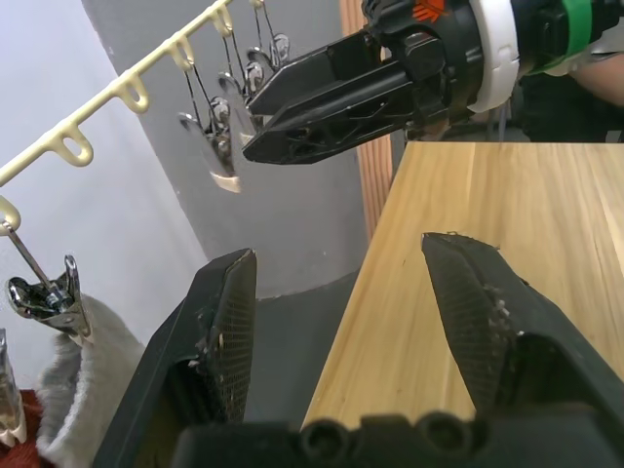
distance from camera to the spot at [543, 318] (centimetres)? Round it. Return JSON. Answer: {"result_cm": 7}
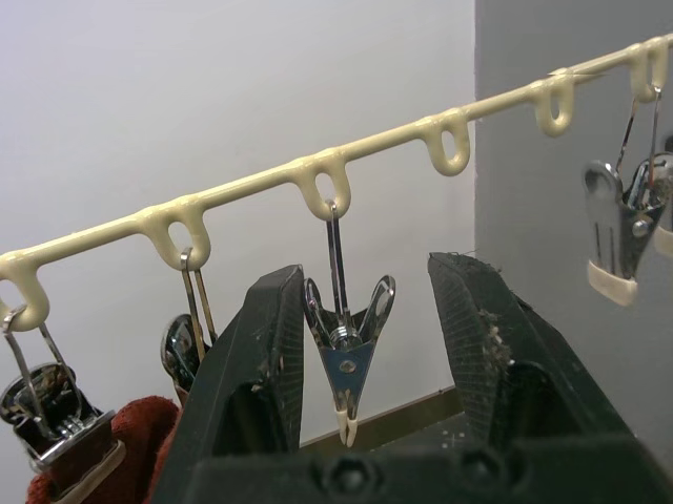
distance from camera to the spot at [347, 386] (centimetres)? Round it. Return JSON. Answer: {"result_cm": 12}
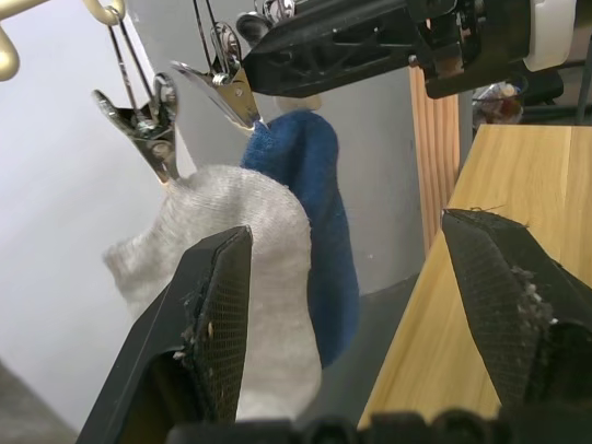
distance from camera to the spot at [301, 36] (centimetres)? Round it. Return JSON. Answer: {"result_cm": 15}
